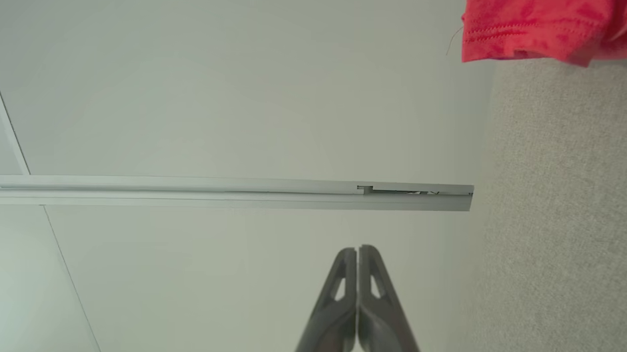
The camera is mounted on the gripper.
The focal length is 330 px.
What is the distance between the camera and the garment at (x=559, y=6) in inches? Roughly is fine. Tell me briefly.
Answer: Estimated at 6 inches.
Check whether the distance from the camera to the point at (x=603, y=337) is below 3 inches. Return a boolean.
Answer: False
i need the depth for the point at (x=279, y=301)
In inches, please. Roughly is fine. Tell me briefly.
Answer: Looks like 32 inches.
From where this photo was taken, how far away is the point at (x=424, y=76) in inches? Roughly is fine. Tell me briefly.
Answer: Roughly 25 inches from the viewpoint.
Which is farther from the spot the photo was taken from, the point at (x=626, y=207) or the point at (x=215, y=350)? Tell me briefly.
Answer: The point at (x=215, y=350) is deeper.
